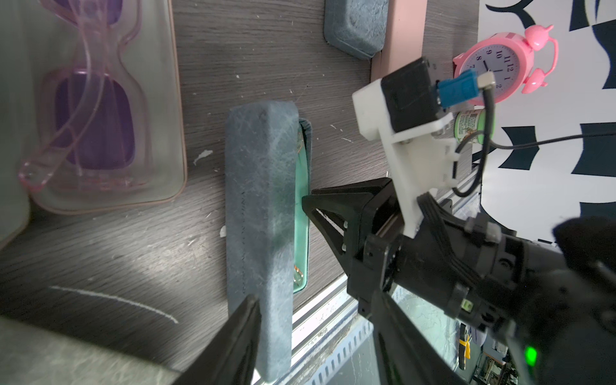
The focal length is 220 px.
Query: How far into the scene is pixel 141,144, counting from the camera? Measure in inches.
Result: 5.5
Query: Where along the depth axis is pixel 473,62, counting from the camera? Measure in inches.
Result: 15.5
Query: what is distance of pixel 344,169 to the camera
Measure in inches.
Result: 10.3
Query: How far is pixel 299,373 beyond pixel 404,171 as seen from the camera? Measure in inches.
Result: 5.0
Query: Which one is less deep in the scene, pixel 323,117 or pixel 181,166?
Result: pixel 181,166
